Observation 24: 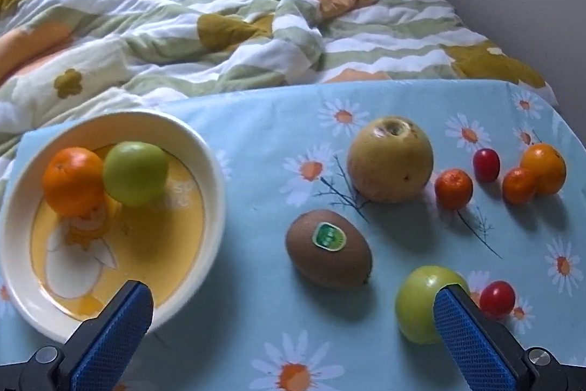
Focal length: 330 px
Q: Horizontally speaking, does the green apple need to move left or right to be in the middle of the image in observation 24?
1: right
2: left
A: 1
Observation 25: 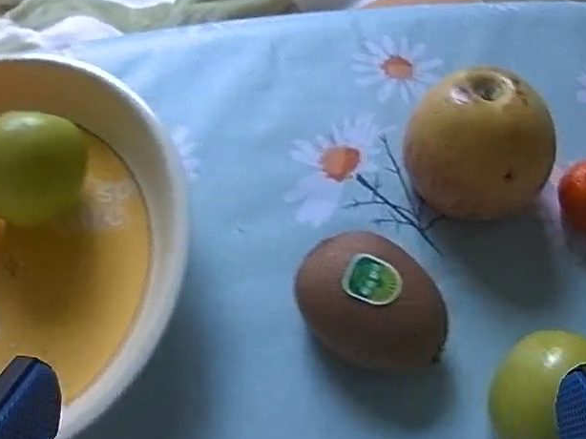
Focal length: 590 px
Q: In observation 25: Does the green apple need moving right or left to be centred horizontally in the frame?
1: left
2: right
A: 2
